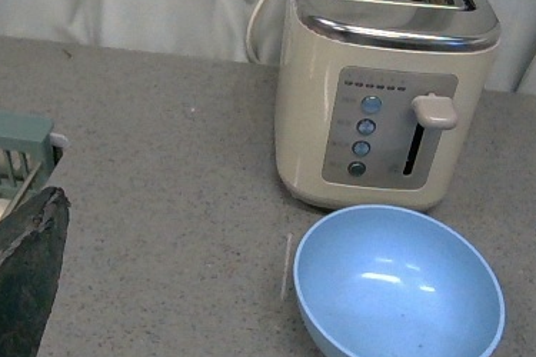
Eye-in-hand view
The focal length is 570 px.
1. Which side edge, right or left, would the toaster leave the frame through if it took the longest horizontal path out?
Left
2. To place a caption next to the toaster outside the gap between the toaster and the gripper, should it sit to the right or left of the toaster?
Right
